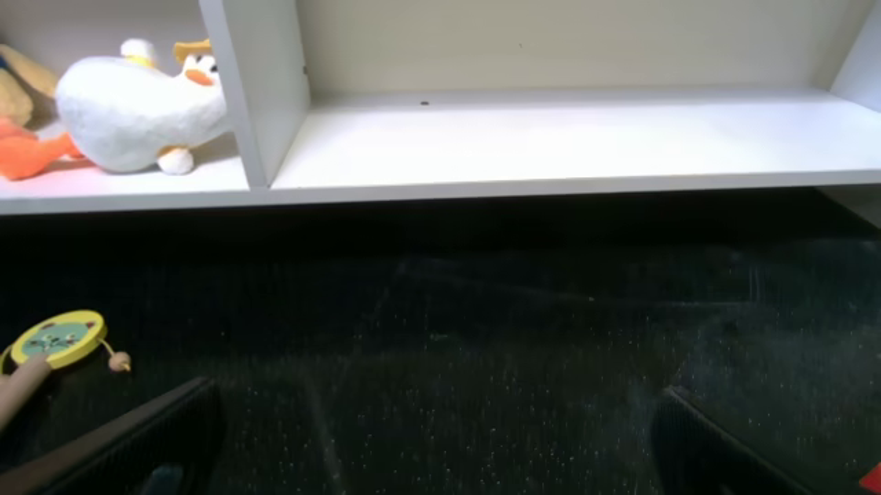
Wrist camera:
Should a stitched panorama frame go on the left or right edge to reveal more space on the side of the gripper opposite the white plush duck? right
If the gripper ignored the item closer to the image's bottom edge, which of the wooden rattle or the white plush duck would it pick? the white plush duck
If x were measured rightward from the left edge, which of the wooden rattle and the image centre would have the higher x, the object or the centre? the centre
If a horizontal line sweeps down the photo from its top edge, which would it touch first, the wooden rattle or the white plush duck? the white plush duck
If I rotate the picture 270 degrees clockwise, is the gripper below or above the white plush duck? above
